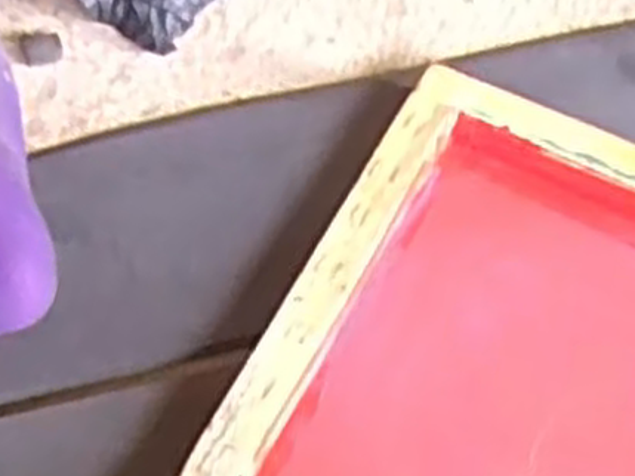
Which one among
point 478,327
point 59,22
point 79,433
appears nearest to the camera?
point 79,433

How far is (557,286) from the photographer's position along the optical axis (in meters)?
0.709

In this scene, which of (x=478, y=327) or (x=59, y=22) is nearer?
(x=478, y=327)

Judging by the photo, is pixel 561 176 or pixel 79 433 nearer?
pixel 79 433

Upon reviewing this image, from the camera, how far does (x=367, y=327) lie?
27.10 inches

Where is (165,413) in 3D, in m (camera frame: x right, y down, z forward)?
(-0.085, 0.097, 0.636)

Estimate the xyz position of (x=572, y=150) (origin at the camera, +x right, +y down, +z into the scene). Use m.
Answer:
(0.153, -0.054, 0.706)

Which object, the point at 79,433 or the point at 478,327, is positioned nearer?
the point at 79,433

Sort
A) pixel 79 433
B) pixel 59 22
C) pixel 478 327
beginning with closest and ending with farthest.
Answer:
1. pixel 79 433
2. pixel 478 327
3. pixel 59 22

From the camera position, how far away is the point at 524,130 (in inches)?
27.98

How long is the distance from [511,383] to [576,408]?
0.125 feet

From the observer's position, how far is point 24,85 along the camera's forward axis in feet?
2.509

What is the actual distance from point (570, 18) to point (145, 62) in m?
0.300

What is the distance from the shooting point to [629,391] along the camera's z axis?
2.233 ft

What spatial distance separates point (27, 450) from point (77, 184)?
0.176 m

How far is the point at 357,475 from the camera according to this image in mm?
644

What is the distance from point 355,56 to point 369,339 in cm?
21.6

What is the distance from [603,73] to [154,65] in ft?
0.991

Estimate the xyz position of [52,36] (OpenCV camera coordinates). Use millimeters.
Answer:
(-184, -141, 779)

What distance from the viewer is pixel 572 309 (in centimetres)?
70.4

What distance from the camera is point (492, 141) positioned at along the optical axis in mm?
737

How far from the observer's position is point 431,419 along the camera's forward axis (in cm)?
66.9

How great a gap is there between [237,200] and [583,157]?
21.1 centimetres
